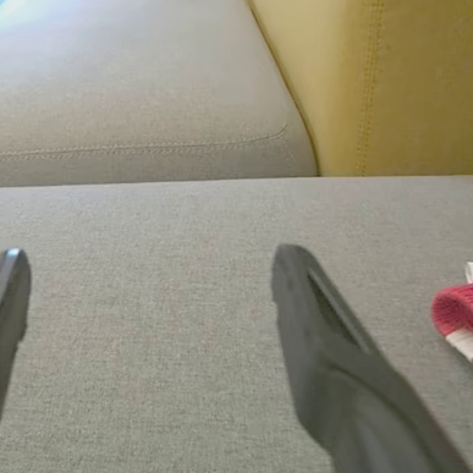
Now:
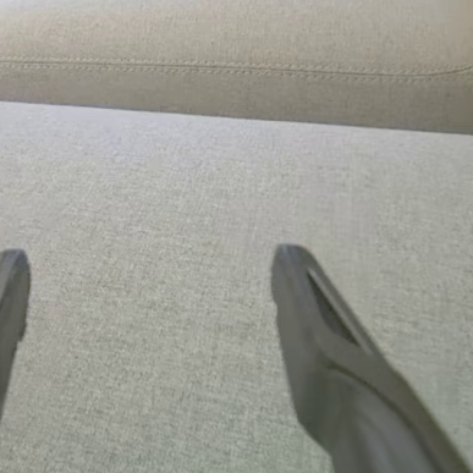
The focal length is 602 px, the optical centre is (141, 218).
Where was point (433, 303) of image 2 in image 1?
[226, 271]
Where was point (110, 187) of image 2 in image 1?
[18, 234]
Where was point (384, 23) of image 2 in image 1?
[214, 107]
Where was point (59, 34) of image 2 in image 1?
out of view
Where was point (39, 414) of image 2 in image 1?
out of view
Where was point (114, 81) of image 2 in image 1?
[13, 168]
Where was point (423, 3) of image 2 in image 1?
[242, 90]
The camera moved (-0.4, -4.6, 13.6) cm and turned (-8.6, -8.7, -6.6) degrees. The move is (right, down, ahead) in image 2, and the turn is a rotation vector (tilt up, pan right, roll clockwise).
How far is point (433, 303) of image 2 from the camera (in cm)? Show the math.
Same point in image 1: (226, 271)
Lens distortion: small
With the camera's turn undone = (226, 271) rotated by (8.6, 8.7, 6.6) degrees = (320, 196)
Parallax in x = 320 - 433 = -113 px
Pixels from centre = 320 - 141 = 179 px
Depth = (focal length * move right - pixels from centre * move ahead) / parallax = (602 * (-0.4) - 179 * 13.6) / (-113) = (-240.8 - 2434.4) / (-113) = -2675.2 / (-113) = 23.7 cm
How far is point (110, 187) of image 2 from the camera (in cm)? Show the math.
Same point in image 1: (18, 234)
Lens distortion: small
With the camera's turn undone = (18, 234) rotated by (8.6, 8.7, 6.6) degrees = (115, 135)
Parallax in y = 135 - 187 = -52 px
Pixels from centre = 135 - 218 = -83 px
Depth = (focal length * move down - pixels from centre * move ahead) / parallax = (602 * (-4.6) - (-83) * 13.6) / (-52) = (-2769.2 - (-1128.8)) / (-52) = -1640.4 / (-52) = 31.5 cm
